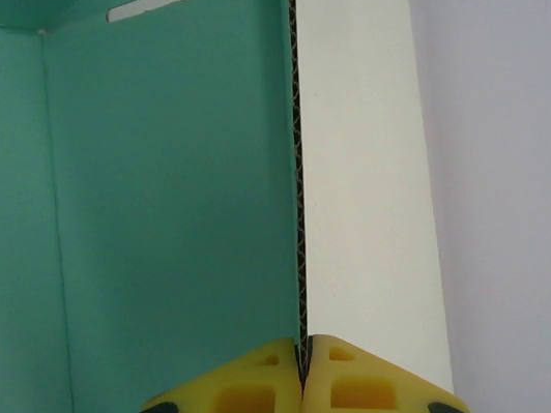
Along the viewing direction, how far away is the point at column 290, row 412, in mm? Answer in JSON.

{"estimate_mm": 61}

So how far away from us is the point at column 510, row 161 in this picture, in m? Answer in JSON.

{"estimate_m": 0.422}

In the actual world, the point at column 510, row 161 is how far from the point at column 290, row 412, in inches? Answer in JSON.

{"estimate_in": 17.6}

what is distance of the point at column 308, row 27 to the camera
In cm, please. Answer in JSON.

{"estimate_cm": 28.6}

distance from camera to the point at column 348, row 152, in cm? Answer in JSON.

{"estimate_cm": 32.9}

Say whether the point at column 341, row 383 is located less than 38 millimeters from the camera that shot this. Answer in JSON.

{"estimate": false}

